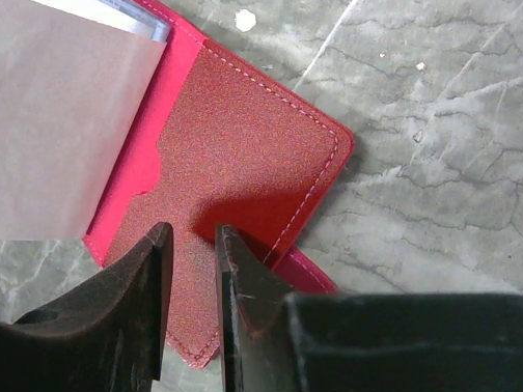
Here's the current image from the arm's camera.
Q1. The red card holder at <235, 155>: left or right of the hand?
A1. right

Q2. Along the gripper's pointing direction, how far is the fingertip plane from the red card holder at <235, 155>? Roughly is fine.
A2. approx. 2 cm

